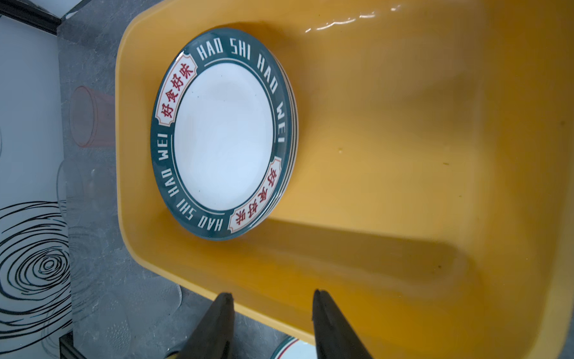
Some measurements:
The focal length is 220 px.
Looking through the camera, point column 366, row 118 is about 19 cm away.
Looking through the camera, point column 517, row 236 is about 12 cm away.
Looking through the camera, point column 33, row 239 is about 47 cm away.
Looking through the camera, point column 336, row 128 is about 20 cm away.
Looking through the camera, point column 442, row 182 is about 17 cm away.
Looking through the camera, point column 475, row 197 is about 16 cm away.
